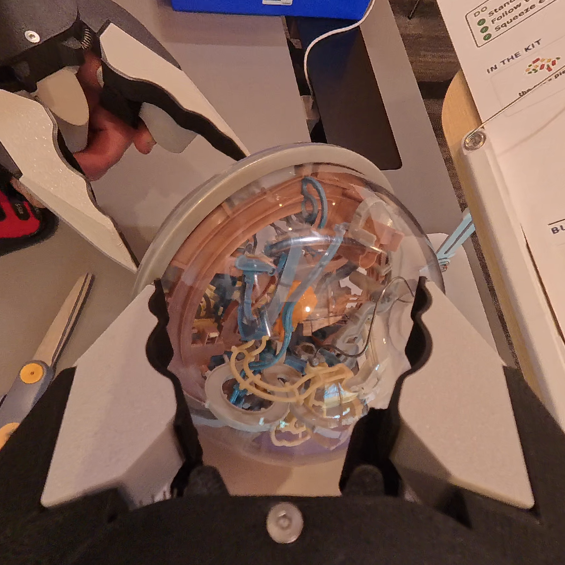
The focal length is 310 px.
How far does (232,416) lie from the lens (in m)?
0.14

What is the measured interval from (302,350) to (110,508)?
0.10 meters

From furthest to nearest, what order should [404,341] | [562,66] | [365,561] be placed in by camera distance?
[562,66], [404,341], [365,561]

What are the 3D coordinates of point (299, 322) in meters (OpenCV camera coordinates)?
(0.008, 0.021, 0.146)

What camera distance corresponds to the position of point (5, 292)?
29.0 cm

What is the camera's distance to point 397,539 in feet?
0.14

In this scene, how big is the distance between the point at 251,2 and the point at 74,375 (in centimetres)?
52.9

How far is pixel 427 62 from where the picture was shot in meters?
1.69

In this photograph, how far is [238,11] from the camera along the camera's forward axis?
449 millimetres

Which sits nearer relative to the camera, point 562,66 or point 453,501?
point 453,501

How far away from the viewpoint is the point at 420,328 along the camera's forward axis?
0.10m

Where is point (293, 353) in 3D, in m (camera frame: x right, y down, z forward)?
(0.005, 0.036, 0.148)

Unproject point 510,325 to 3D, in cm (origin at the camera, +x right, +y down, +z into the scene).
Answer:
(14.0, 2.9, 18.8)

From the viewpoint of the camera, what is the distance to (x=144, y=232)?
33.1 centimetres

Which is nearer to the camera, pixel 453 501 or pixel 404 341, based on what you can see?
pixel 453 501

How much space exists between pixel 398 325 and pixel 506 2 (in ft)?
0.75

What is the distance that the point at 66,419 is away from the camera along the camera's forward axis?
0.07 metres

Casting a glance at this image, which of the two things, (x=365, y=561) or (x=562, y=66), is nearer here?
(x=365, y=561)

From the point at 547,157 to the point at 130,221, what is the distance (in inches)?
13.60

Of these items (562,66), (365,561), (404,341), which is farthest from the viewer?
(562,66)

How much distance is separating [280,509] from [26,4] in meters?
0.24

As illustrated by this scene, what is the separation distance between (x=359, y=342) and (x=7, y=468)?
0.431 ft

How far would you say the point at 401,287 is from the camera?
0.511ft
